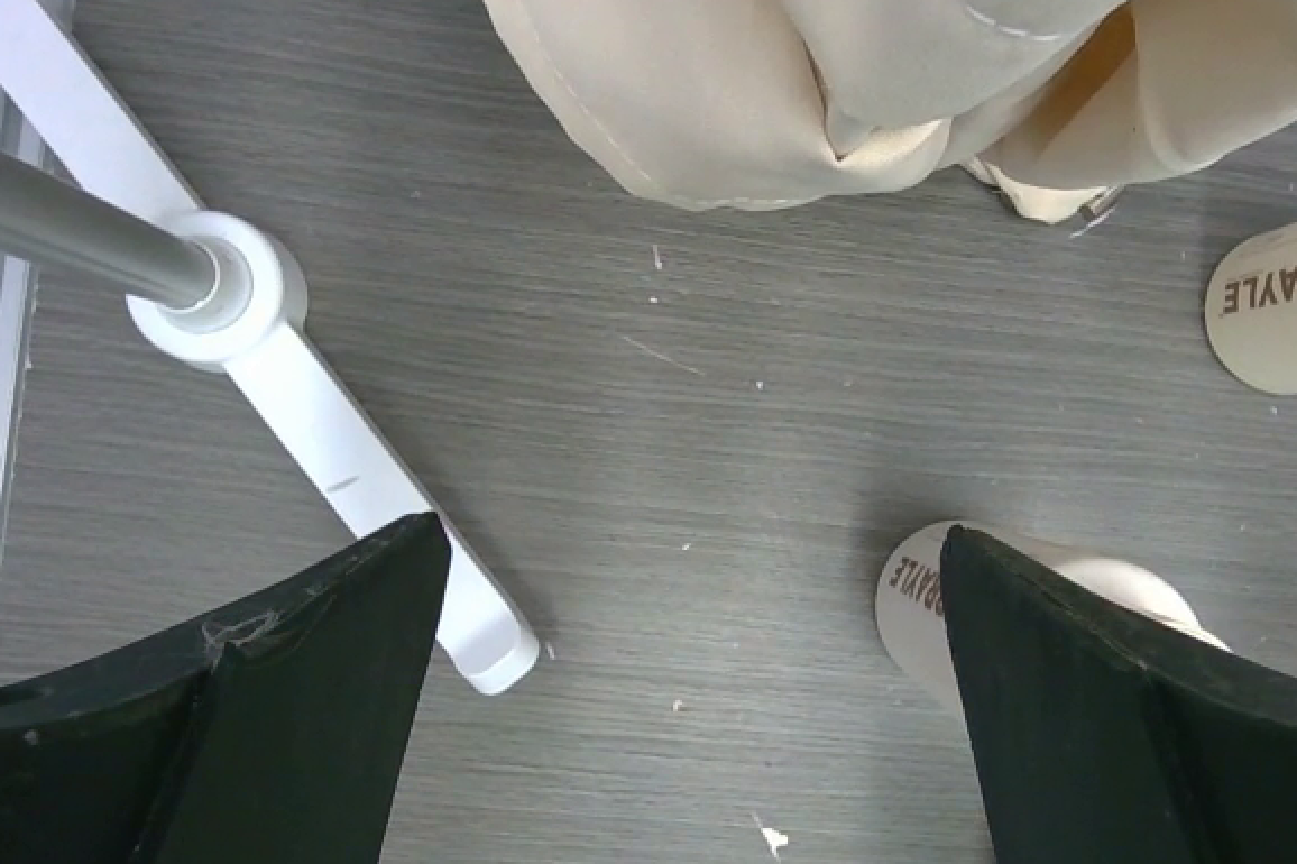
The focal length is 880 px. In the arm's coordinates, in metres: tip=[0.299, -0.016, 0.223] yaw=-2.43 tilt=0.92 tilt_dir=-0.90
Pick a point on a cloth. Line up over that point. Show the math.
Cloth: at (741, 50)
Where the gripper would land: (668, 497)
Offset right in the picture ≈ 0.004 m
Offset up in the picture ≈ 0.066 m
Picture right, in the arm's axes = (cos(yaw), sin(yaw)) = (cos(-2.43), sin(-2.43)) = (-0.757, -0.653)
Picture up, in the arm's axes = (-sin(yaw), cos(yaw)) = (0.653, -0.757)
Move = offset right * picture right + offset up * picture up = 0.004 * (-0.757, -0.653) + 0.066 * (0.653, -0.757) = (0.040, -0.053) m
Target = tip + move = (0.299, -0.016) + (0.040, -0.053) = (0.339, -0.069) m
Distance to move = sqrt(0.040^2 + (-0.053)^2) = 0.066 m
Lined up to begin with (within 0.02 m)? 0.066 >= 0.02, so no
